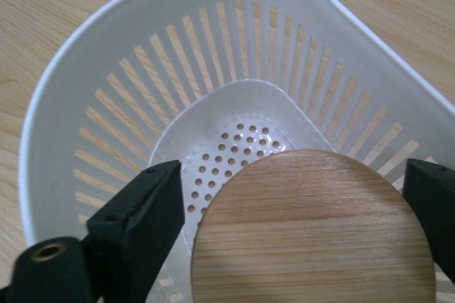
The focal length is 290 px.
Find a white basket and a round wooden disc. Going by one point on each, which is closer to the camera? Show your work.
White basket: at (180, 74), depth ≈ 14.3 cm
Round wooden disc: at (311, 244), depth ≈ 8.0 cm
Compare the depths: 8.0 < 14.3
Answer: round wooden disc
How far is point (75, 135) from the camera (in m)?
0.098
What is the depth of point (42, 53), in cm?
22.1
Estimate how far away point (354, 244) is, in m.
0.080
